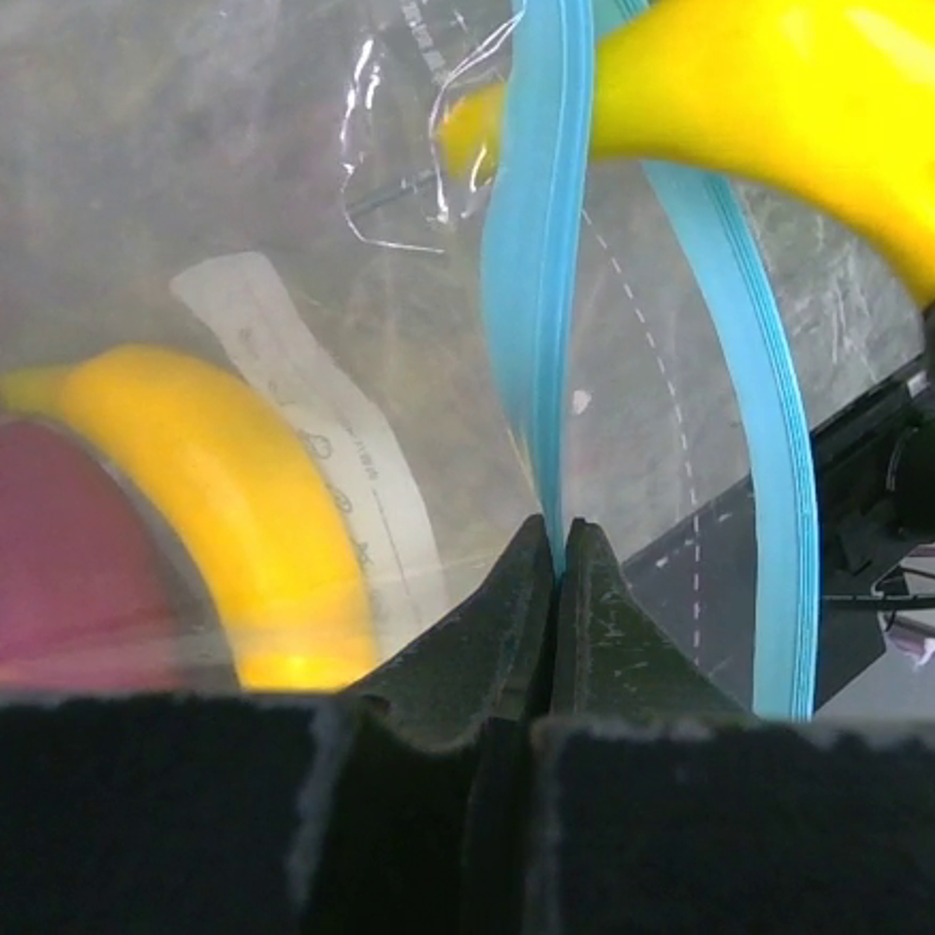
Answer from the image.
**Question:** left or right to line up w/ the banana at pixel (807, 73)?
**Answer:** Easy: right.

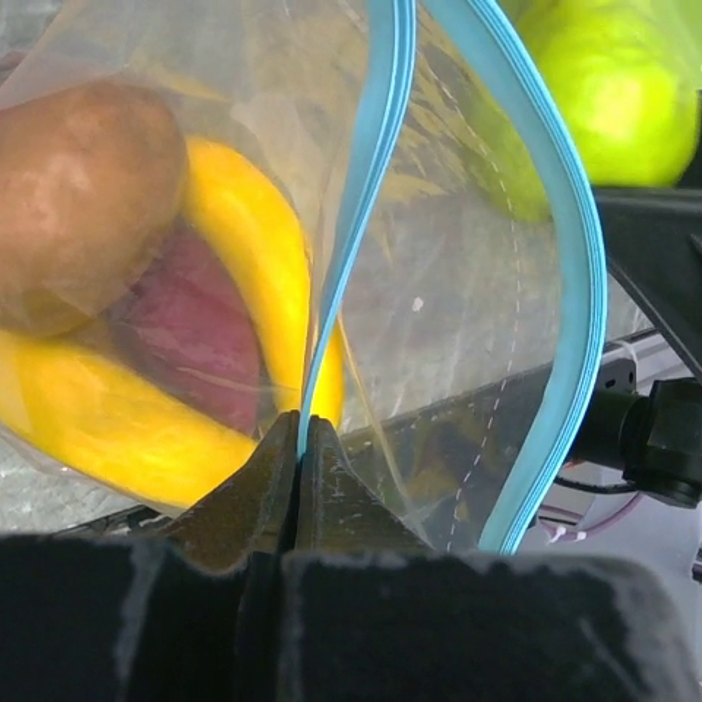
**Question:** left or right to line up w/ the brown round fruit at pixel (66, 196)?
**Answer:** Easy: left.

